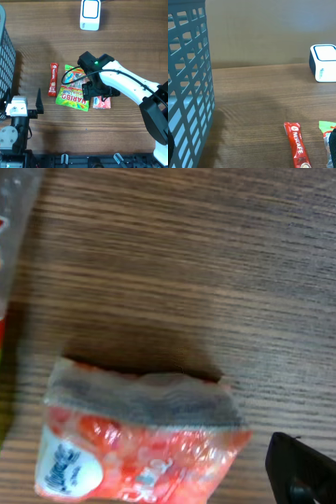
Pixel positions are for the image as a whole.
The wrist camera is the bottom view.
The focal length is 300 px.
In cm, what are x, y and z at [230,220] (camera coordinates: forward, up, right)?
(9.6, 3.6, 1.9)

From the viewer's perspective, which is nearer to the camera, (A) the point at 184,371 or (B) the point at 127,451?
(B) the point at 127,451

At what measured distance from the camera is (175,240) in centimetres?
9.6

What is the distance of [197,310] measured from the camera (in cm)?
11.0

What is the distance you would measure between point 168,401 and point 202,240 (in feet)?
0.18

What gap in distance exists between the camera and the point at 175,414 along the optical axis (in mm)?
102

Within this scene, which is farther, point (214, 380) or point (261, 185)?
point (214, 380)

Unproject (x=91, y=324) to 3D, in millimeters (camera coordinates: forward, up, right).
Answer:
(106, 4, -27)

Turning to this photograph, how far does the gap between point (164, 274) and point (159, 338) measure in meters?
0.03

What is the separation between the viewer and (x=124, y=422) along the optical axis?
0.307 ft

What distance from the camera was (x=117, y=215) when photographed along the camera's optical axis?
0.292 ft

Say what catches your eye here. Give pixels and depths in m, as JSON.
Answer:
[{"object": "small red snack packet", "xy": [138, 434], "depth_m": 0.095}]

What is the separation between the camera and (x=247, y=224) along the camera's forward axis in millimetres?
98

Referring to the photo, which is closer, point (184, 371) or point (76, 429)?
point (76, 429)

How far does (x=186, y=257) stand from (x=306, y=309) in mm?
49

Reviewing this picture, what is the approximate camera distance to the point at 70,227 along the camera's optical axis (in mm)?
88

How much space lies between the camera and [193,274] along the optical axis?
0.10 m

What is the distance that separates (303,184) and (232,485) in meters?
0.14
